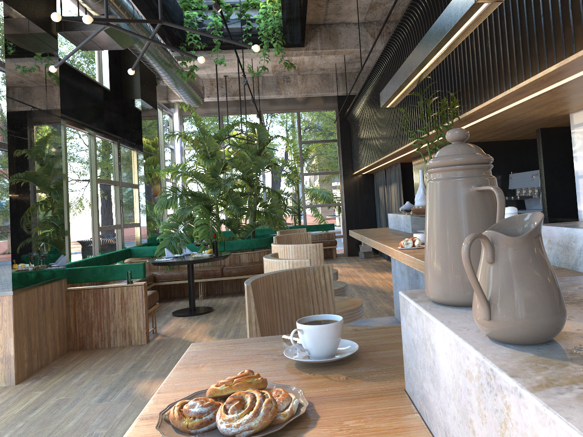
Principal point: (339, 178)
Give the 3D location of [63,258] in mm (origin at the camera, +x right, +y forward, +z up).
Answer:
(-2858, 5233, -828)

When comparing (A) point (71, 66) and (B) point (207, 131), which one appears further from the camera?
(B) point (207, 131)

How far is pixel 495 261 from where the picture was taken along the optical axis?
472mm

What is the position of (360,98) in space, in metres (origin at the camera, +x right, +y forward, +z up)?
(0.41, 10.32, 1.62)

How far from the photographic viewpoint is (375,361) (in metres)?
0.92

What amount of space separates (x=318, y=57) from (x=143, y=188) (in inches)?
179

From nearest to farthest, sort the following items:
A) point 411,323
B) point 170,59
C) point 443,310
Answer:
1. point 443,310
2. point 411,323
3. point 170,59

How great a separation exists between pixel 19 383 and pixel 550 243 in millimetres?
4462

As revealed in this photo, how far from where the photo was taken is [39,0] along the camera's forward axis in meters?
5.05

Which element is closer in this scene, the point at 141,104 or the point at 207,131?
the point at 141,104

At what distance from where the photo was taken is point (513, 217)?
20.6 inches

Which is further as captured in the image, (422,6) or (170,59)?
(170,59)

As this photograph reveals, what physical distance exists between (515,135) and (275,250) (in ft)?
13.7

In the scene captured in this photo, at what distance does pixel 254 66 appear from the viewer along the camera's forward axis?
435 inches

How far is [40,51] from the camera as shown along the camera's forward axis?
197 inches

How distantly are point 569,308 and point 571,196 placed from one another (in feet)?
18.1

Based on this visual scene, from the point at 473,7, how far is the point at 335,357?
7.23 feet

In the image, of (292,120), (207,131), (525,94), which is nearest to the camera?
(525,94)

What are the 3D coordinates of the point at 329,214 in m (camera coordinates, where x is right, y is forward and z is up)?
(-0.25, 12.79, -0.93)

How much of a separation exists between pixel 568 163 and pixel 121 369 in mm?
4971

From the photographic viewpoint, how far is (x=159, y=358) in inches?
187

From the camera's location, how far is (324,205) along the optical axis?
12726mm

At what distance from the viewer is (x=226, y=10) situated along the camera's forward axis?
8.28 m
